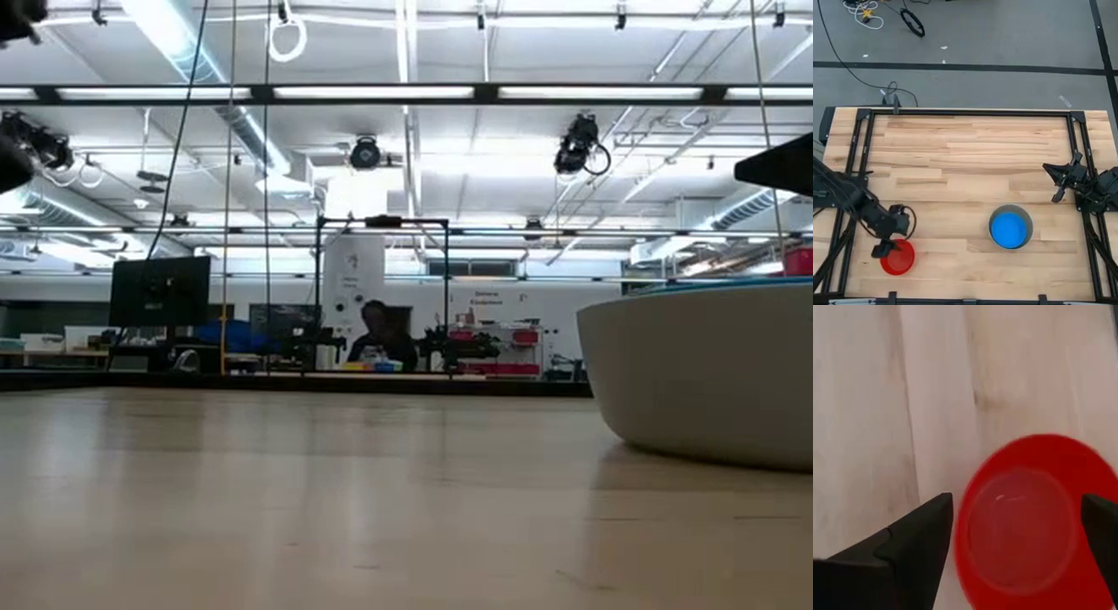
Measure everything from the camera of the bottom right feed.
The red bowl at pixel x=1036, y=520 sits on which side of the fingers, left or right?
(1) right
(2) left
1
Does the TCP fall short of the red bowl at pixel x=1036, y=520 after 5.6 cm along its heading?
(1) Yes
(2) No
1
